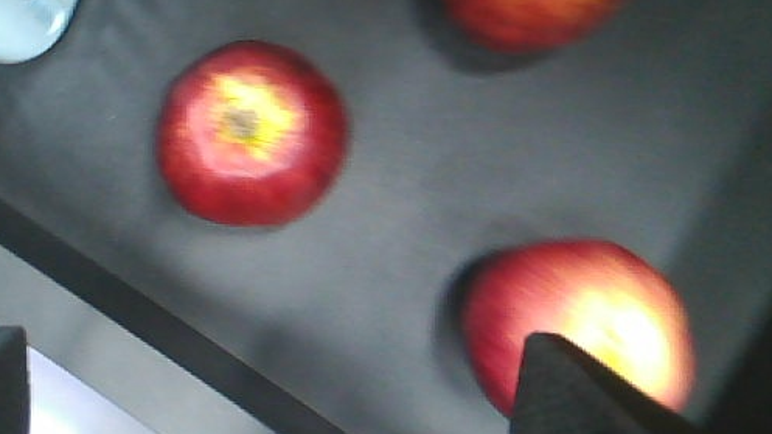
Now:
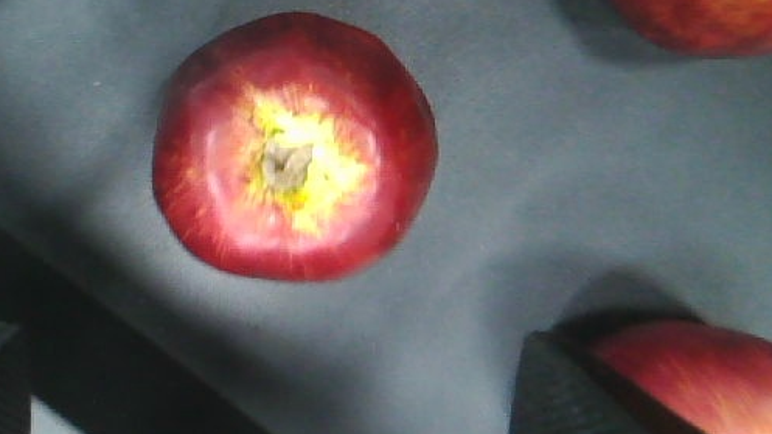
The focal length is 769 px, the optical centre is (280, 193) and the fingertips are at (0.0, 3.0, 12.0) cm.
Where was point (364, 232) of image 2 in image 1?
[299, 158]
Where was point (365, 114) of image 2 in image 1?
[293, 83]
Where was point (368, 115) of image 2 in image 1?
[295, 84]
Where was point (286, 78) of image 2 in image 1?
[239, 66]
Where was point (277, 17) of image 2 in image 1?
[232, 42]
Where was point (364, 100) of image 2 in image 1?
[291, 75]
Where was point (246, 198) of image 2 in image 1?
[219, 143]
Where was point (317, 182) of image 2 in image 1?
[265, 128]
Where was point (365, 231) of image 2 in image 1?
[300, 157]
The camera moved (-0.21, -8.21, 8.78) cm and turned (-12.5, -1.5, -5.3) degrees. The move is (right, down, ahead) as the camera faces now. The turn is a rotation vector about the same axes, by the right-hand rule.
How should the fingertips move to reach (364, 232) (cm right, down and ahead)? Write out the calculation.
In image 1: (299, 158)
Lens distortion: small
Corrected for the turn = (299, 158) rotated by (12.5, 1.5, 5.3) degrees = (331, -12)
Shift in y = -12 - 232 = -244 px
Pixels from centre = -12 - 193 = -205 px
Depth = (focal length × move down - pixels from centre × move ahead) / shift = (769 × (-8.21) - (-205) × 8.78) / (-244) = (-6313.49 - (-1799.9)) / (-244) = -4513.59 / (-244) = 18.5 cm
Right of the camera = (x - centre x) × depth / focal length = (364 - 280) × 18.5 / 769 = 2.0 cm
Down from the camera = (y - centre y) × depth / focal length = (232 - 193) × 18.5 / 769 = 0.9 cm
Offset = (right, down, depth) - fingertips = (2.0, 0.9, 18.5) - (0.0, 3.0, 12.0) = (2.0, -2.1, 6.5) cm
Between the fingers? no
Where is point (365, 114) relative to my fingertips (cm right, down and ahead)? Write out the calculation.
In image 1: (293, 83)
Lens distortion: small
Corrected for the turn = (293, 83) rotated by (12.5, 1.5, 5.3) degrees = (333, -94)
Shift in y = -94 - 114 = -208 px
Pixels from centre = -94 - 193 = -287 px
Depth = (focal length × move down - pixels from centre × move ahead) / shift = (769 × (-8.21) - (-287) × 8.78) / (-208) = (-6313.49 - (-2519.86)) / (-208) = -3793.63 / (-208) = 18.2 cm
Right of the camera = (x - centre x) × depth / focal length = (365 - 280) × 18.2 / 769 = 2.0 cm
Down from the camera = (y - centre y) × depth / focal length = (114 - 193) × 18.2 / 769 = -1.9 cm
Offset = (right, down, depth) - fingertips = (2.0, -1.9, 18.2) - (0.0, 3.0, 12.0) = (2.0, -4.9, 6.2) cm
Between the fingers? no
